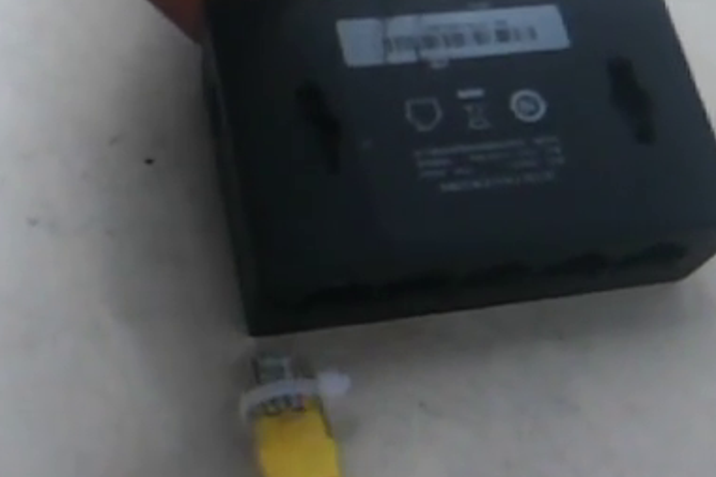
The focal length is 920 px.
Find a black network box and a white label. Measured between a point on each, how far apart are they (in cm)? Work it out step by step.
Black network box: pixel (482, 145), depth ≈ 15.0 cm
White label: pixel (436, 38), depth ≈ 15.6 cm
Difference across the image ≈ 2.0 cm
Depth difference = 15.6 - 15.0 = 0.6 cm
Total distance = √(difference across the image² + depth difference²) = √(2.0² + 0.6²) = 2.1 cm
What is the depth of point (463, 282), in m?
0.152
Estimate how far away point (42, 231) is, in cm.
15.8
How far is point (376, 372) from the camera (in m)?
0.158
